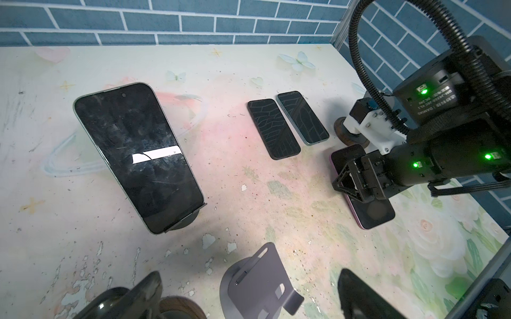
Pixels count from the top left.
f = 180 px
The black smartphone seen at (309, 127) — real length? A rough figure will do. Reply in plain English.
About 15 centimeters, I think.
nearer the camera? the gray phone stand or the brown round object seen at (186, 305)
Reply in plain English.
I'd say the gray phone stand.
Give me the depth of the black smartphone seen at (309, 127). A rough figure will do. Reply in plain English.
41 centimeters.
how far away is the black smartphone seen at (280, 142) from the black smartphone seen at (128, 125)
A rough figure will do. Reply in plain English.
~27 centimeters
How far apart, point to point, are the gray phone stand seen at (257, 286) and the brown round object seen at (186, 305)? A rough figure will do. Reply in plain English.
I get 11 centimeters.
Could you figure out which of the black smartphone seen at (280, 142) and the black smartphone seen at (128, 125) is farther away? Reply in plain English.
The black smartphone seen at (280, 142) sits farther back.
